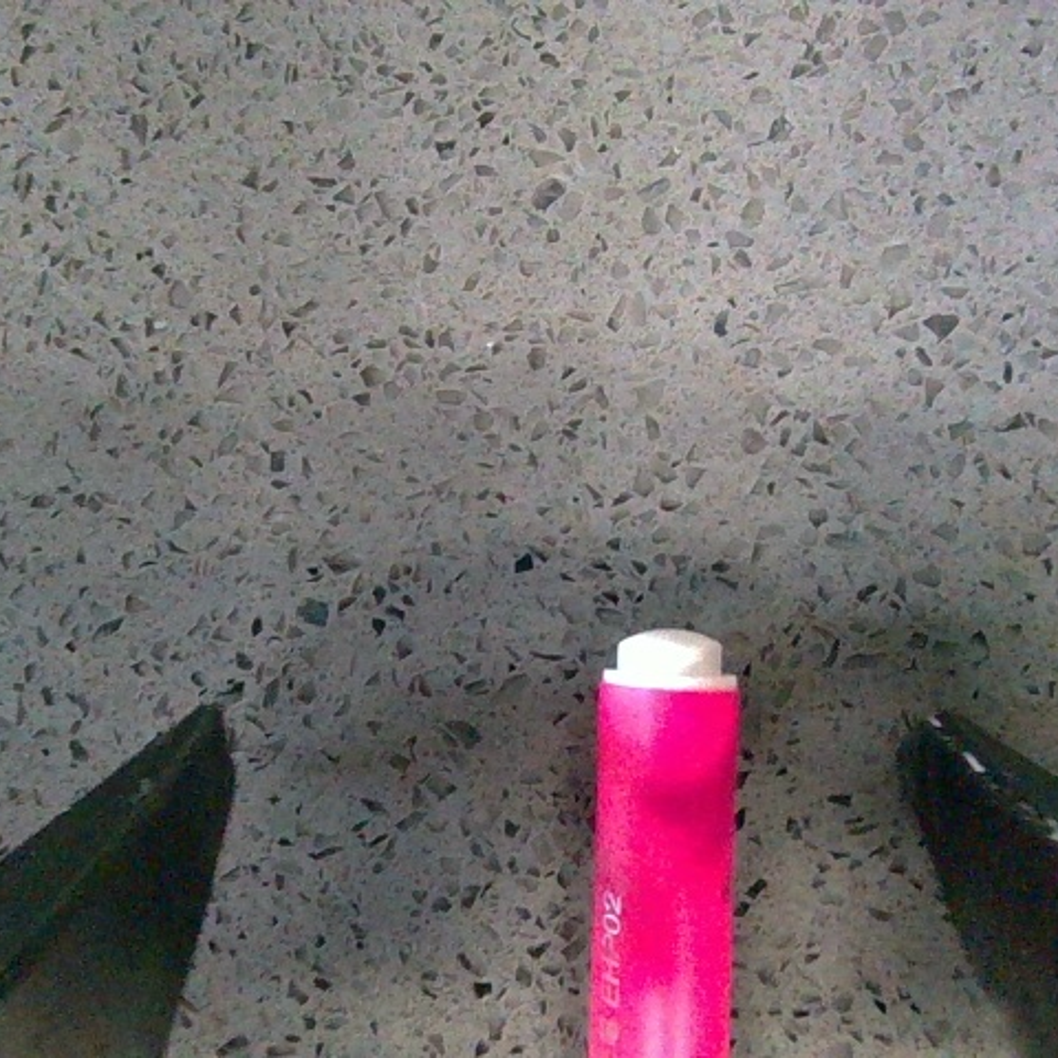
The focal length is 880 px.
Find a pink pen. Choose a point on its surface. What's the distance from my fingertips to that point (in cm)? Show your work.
Where the fingertips would meet: pixel (552, 737), depth ≈ 10.0 cm
Pink pen: pixel (662, 931), depth ≈ 8.6 cm
Forward = object depth - fingertip depth = 8.6 - 10.0 = -1.4 cm
Right of the fingertips ≈ 1.0 cm
Down from the fingertips ≈ 1.6 cm
Distance = √(forward² + right² + down²) = √((-1.4)² + 1.0² + 1.6²) = 2.3 cm
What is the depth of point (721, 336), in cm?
10.4
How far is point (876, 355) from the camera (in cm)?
10.3
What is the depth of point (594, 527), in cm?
10.4
